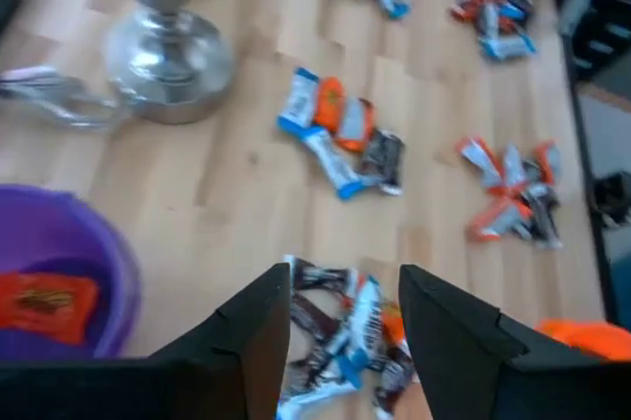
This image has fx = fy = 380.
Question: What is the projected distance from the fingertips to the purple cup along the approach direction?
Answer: The axial distance from the jaws to the purple cup is 15.4 centimeters.

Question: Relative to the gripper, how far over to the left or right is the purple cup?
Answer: The left-right offset of the purple cup with respect to the end effector is 22.8 centimeters left.

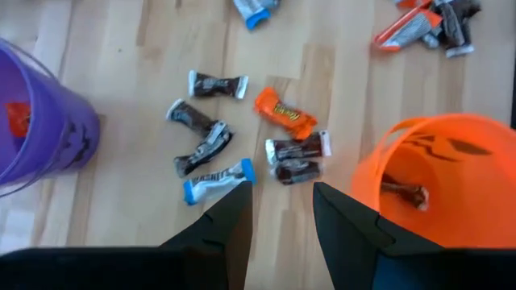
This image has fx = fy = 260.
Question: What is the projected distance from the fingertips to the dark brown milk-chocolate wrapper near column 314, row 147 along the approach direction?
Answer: The axial distance from the jaws to the dark brown milk-chocolate wrapper near column 314, row 147 is 20.8 centimeters.

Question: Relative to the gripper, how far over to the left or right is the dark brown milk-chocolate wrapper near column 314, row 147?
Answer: The left-right offset of the dark brown milk-chocolate wrapper near column 314, row 147 with respect to the end effector is 5.7 centimeters right.

